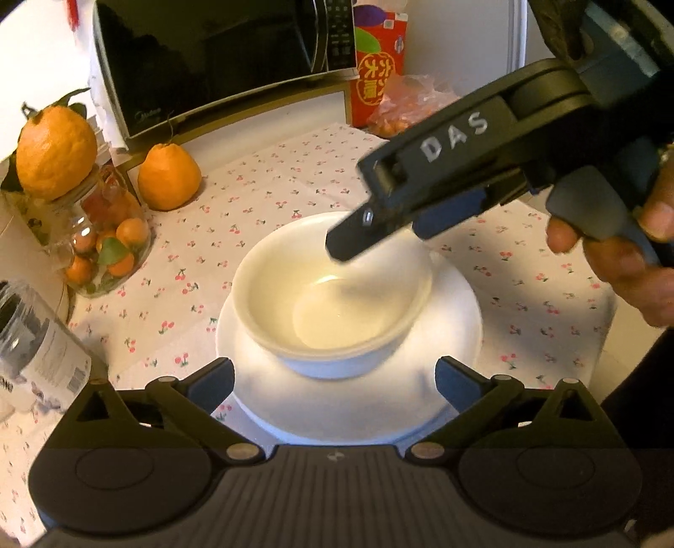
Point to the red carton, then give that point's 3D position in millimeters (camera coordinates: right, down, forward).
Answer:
(376, 68), at (115, -593, 699)

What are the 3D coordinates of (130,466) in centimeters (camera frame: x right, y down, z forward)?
(-4.2, 3.7, 4.6)

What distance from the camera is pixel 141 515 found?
3.5 centimetres

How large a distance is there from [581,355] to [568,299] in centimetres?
6.5

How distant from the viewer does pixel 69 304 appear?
0.947 ft

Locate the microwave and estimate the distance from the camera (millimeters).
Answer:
(219,58), 361 millimeters

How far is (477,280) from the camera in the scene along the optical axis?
0.898 ft

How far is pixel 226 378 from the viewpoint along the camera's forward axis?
12.0cm

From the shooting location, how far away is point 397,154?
7.8 centimetres

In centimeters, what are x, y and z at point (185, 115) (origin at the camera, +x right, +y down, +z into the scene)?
(-22.5, -25.8, 38.4)

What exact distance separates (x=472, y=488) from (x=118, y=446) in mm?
74

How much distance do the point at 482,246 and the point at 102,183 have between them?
0.43m

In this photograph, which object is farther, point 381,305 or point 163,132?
point 163,132

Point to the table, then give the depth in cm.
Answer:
(269, 177), 44.3 cm

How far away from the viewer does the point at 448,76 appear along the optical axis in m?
0.72

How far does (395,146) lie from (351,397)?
15.6 centimetres

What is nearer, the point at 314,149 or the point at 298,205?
the point at 298,205

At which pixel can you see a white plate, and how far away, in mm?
(455, 337), 189 mm

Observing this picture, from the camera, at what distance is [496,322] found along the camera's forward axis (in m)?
0.24

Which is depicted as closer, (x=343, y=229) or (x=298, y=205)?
(x=343, y=229)

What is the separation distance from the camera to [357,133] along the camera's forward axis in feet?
1.76

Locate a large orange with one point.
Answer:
(55, 147)

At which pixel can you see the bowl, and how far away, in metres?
[332, 295], 0.218 metres
